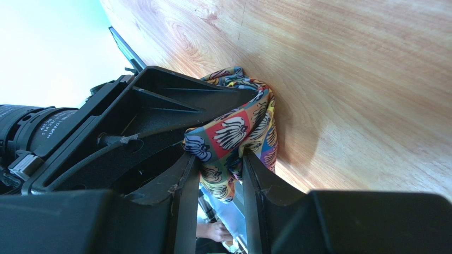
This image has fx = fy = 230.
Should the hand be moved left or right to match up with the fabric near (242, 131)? right
